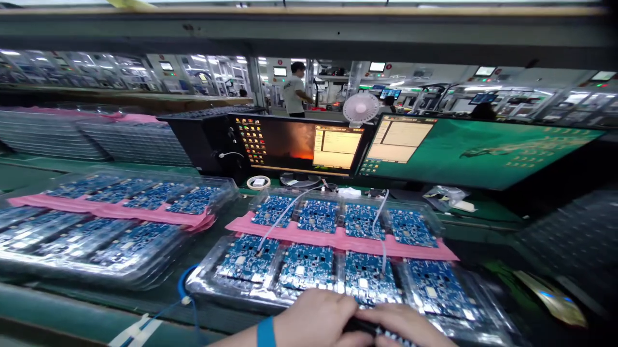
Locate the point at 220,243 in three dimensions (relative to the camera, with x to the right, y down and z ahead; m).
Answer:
(-0.215, 0.212, 0.350)

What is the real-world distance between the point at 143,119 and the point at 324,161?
3.293 feet

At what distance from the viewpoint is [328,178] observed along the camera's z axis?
29.58 inches

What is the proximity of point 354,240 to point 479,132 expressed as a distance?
0.530 m

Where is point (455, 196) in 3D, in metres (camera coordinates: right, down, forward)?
(0.572, 0.127, 0.625)

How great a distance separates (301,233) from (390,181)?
55.9cm

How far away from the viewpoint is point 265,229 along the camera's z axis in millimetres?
405

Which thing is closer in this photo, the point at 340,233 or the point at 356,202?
the point at 340,233

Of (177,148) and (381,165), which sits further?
(177,148)

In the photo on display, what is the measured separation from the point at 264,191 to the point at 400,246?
44.9 centimetres

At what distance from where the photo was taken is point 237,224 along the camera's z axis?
0.415 metres

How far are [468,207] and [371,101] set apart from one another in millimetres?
669

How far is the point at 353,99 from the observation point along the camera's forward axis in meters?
0.404

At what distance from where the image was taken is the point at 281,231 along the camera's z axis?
41.1 cm

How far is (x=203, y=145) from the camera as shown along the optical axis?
19.90 inches

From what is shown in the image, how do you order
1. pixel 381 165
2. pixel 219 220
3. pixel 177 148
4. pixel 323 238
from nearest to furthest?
pixel 323 238
pixel 219 220
pixel 381 165
pixel 177 148

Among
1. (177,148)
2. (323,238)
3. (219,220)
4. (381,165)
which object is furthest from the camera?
(177,148)

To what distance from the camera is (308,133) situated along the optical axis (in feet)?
1.635

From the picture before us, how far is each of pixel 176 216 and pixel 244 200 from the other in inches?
7.92

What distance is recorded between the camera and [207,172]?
0.594 metres

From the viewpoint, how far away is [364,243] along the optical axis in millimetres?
390

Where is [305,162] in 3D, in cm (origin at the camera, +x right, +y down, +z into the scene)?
(-3.7, -5.8, 60.1)

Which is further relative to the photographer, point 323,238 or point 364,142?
point 364,142
